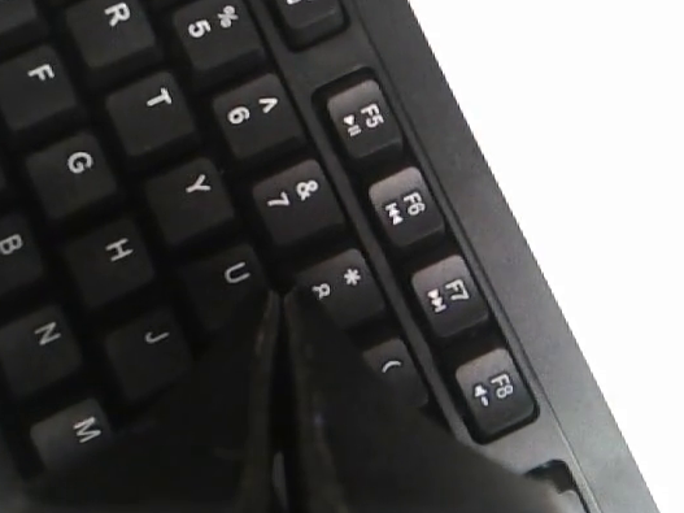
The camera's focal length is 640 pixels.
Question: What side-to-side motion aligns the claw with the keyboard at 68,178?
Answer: left: 4.1cm

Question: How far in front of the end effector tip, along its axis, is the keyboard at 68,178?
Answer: roughly 1.7cm

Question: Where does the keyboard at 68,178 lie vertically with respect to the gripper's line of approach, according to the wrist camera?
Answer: up: 3.2cm

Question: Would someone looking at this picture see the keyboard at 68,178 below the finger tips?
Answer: no

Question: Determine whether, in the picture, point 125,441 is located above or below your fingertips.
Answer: below

